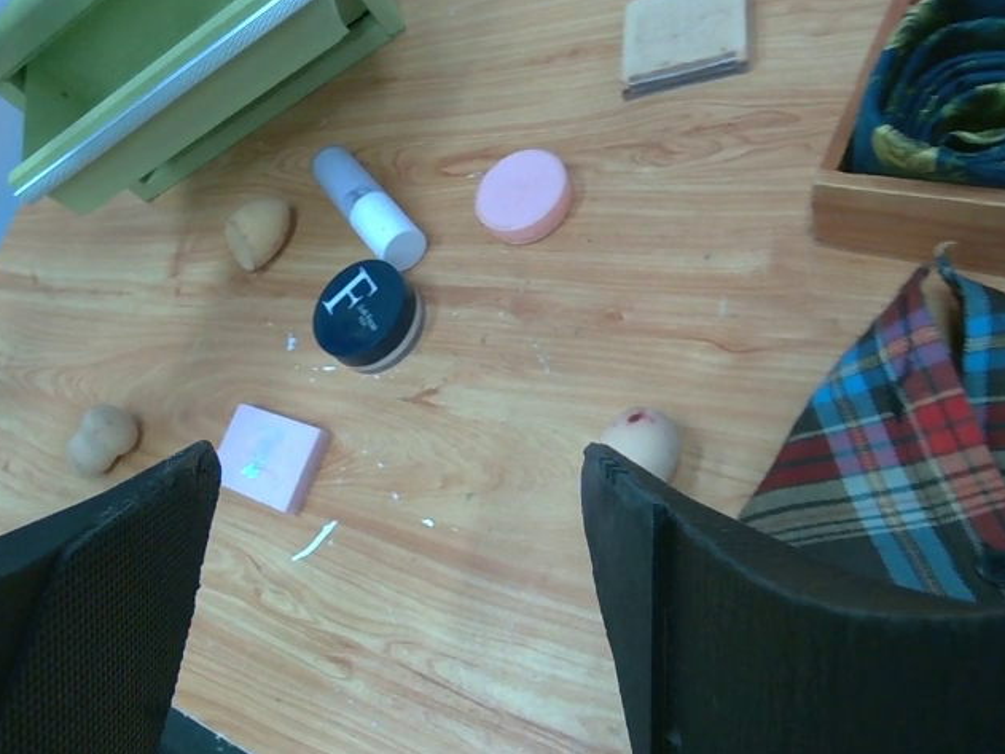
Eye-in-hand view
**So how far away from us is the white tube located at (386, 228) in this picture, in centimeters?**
40.7cm

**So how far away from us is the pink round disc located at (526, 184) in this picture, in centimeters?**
38.4cm

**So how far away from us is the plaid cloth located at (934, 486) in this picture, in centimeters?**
23.8cm

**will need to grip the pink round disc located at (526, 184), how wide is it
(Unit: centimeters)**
5.4cm

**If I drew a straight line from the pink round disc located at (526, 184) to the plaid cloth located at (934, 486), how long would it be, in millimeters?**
240mm

